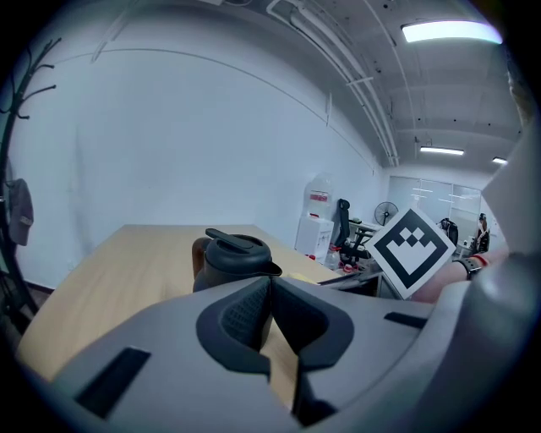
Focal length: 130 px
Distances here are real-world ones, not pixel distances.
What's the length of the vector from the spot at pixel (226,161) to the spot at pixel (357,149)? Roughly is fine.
Roughly 284 cm.
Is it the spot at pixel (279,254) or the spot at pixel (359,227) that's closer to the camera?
the spot at pixel (279,254)
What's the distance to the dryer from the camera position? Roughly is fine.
I don't see any dryer in this image.
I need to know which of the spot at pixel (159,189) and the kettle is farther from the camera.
That's the spot at pixel (159,189).
